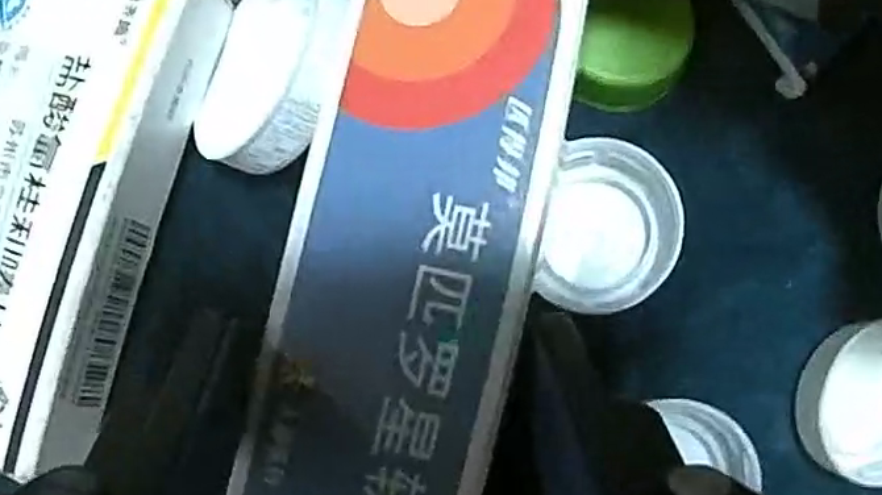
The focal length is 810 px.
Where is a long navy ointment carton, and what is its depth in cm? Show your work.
Position in the image: (396, 292)
Opposite edges: (279, 274), (520, 333)
Span in pixels = √((520 − 279)² + (333 − 274)²) = 248 px
Actual span ≈ 3.6 cm
Distance = focal length × actual span ÷ span in pixels = 810 × 3.6 ÷ 248 = 11.8 cm
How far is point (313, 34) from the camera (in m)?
0.137
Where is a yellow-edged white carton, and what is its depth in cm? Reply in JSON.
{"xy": [15, 203], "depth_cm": 13.2}
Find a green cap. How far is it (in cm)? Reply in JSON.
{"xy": [627, 40], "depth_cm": 14.4}
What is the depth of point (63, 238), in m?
0.128
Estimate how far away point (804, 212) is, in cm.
13.9
